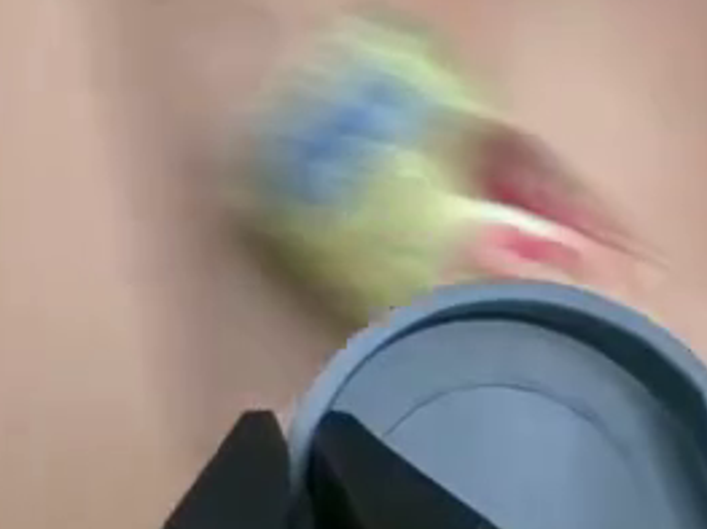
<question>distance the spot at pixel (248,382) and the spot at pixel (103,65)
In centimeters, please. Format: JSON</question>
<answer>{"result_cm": 8.7}</answer>
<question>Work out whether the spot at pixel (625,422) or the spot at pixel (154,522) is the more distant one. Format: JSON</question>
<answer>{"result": "spot at pixel (154,522)"}</answer>
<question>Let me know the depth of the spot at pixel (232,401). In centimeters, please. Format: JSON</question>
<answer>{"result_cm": 20.2}</answer>
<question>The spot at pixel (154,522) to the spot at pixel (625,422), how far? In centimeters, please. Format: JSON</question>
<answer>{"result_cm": 11.6}</answer>
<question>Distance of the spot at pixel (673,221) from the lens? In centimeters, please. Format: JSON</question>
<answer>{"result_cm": 27.9}</answer>
